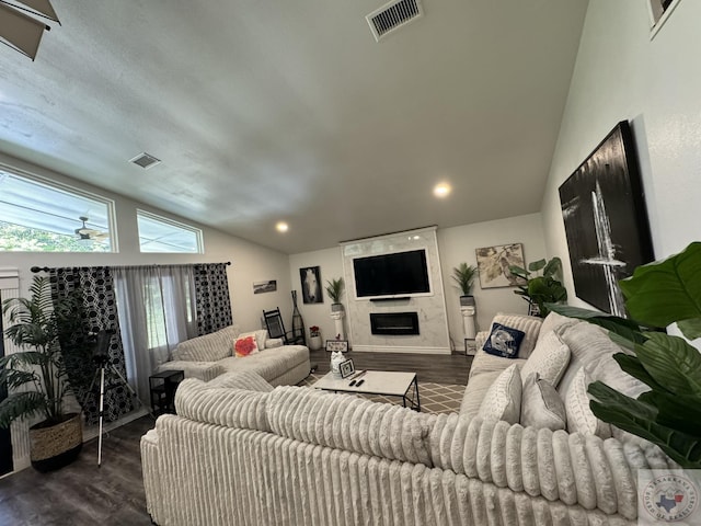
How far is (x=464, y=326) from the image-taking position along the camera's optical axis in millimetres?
4930

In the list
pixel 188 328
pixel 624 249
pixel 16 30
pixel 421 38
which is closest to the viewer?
pixel 16 30

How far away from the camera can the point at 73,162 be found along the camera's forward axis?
10.3 ft

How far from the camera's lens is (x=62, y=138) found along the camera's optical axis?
2721mm

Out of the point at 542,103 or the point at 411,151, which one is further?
the point at 411,151

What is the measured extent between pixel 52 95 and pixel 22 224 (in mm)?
1860

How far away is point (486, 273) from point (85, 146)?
5.55m

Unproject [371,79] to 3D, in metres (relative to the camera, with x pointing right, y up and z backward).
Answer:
(0.16, 1.38, -2.14)

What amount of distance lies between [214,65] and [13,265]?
308cm

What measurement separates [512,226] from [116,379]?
19.8 ft

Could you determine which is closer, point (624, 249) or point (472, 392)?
point (624, 249)

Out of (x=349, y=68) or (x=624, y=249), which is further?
(x=349, y=68)

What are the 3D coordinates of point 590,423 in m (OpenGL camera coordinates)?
(0.87, -0.58, -1.04)

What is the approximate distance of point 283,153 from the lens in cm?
298

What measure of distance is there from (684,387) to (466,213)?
14.2 feet

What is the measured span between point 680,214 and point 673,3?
0.71 metres

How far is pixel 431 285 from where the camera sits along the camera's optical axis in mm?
5156

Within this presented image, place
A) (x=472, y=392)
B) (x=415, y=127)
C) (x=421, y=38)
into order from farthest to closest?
(x=415, y=127), (x=472, y=392), (x=421, y=38)

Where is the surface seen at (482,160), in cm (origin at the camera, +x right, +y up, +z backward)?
(149, 115, -321)

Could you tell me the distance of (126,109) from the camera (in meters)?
2.32

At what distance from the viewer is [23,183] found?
3.22 meters

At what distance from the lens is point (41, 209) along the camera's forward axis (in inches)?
131

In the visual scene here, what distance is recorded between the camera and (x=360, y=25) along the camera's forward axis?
5.76 feet
